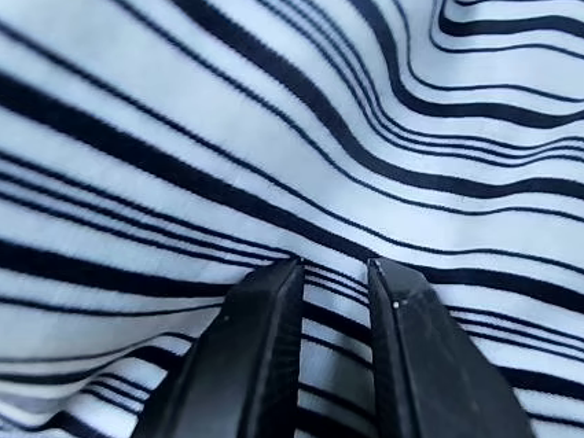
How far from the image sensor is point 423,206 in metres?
0.103

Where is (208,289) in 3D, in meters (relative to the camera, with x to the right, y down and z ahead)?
(-0.017, 0.015, 0.089)

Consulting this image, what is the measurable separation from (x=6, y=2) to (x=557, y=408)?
12.0 cm

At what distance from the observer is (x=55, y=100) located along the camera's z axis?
0.075m

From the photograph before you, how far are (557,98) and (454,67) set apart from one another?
1.17 inches

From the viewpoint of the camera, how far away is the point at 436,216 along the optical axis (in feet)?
0.332

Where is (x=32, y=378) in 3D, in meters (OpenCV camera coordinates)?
(-0.047, 0.029, 0.081)

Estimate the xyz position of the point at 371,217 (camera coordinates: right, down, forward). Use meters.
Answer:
(0.020, 0.000, 0.105)

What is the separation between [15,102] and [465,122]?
9.8 cm

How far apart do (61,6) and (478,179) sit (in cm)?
9.2

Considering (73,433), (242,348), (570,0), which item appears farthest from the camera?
(570,0)

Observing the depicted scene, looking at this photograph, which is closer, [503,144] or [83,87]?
[83,87]

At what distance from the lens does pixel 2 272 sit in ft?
0.237

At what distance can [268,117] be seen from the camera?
0.317 ft

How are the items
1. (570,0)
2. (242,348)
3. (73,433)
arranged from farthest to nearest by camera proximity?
1. (570,0)
2. (73,433)
3. (242,348)

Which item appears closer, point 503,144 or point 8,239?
point 8,239

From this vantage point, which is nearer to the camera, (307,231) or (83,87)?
(83,87)

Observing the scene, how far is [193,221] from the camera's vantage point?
89mm

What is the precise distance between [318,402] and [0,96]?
0.268 ft

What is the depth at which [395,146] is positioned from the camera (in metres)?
0.112

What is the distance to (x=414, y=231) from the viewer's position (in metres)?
0.101

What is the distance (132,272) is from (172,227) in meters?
0.011

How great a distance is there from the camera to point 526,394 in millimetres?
80
